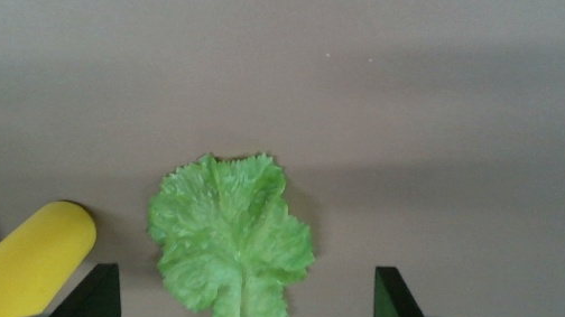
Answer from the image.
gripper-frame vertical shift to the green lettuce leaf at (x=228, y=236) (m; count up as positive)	-0.04
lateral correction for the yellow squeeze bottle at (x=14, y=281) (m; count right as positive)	-0.13
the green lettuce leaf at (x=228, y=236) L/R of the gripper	left
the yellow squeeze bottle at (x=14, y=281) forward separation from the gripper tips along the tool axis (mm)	69
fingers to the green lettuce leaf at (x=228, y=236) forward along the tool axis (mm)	137
